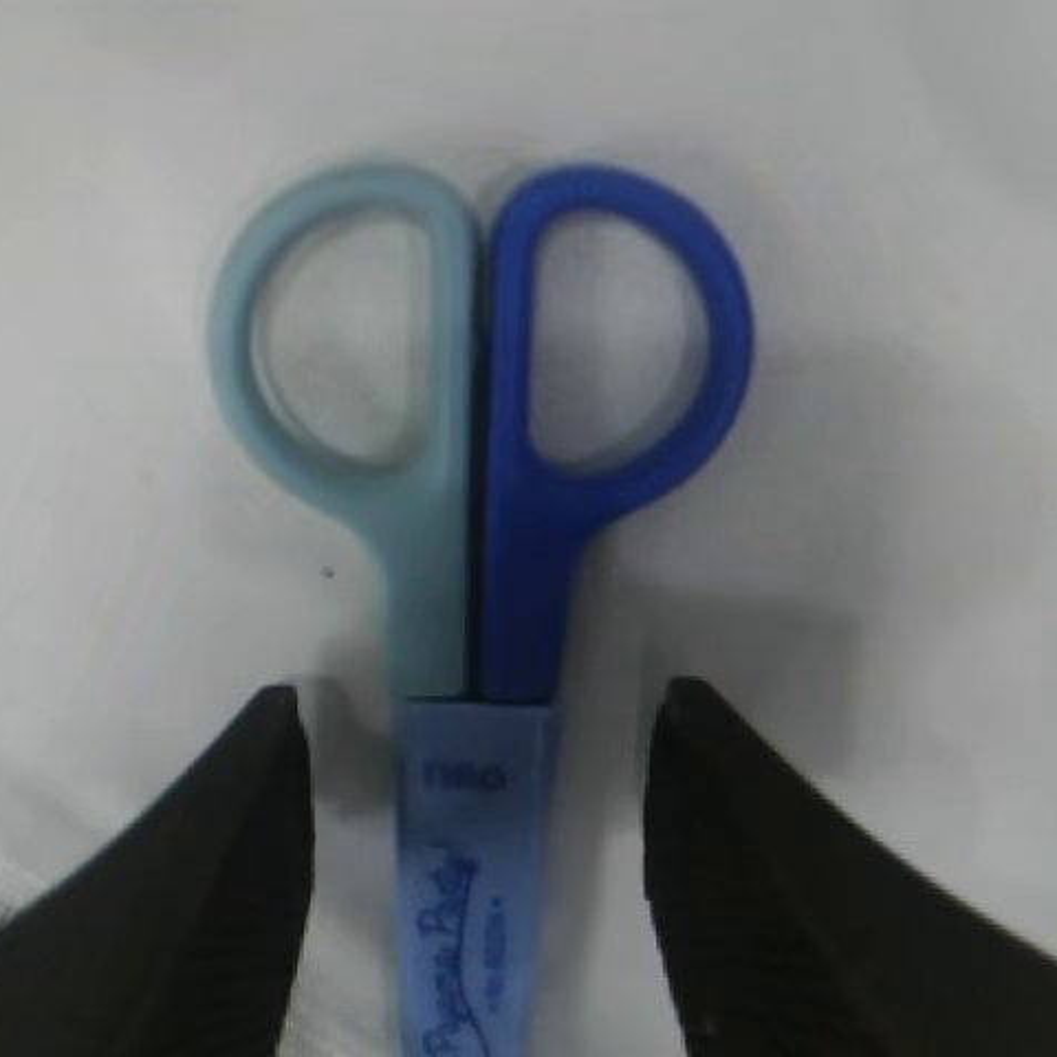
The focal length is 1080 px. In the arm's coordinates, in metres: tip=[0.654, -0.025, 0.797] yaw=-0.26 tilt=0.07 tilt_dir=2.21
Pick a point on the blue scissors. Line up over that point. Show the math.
Blue scissors: pixel (474, 529)
Where the gripper would land: (472, 713)
Gap right in the image ≈ 0.000 m
Gap up in the image ≈ 0.023 m
Image right, in the arm's axes = (cos(yaw), sin(yaw)) = (cos(-0.26), sin(-0.26)) = (0.966, -0.257)
Image up, in the arm's axes = (-sin(yaw), cos(yaw)) = (0.257, 0.966)
Move = gap right × image right + gap up × image up = 0.000 × (0.966, -0.257) + 0.023 × (0.257, 0.966) = (0.006, 0.022) m
New position = tip + move = (0.654, -0.025) + (0.006, 0.022) = (0.660, -0.003) m
Distance to move = √(0.006² + 0.022²) = 0.023 m
Lined up already (within 0.02 m)? 0.023 ≥ 0.02, so no
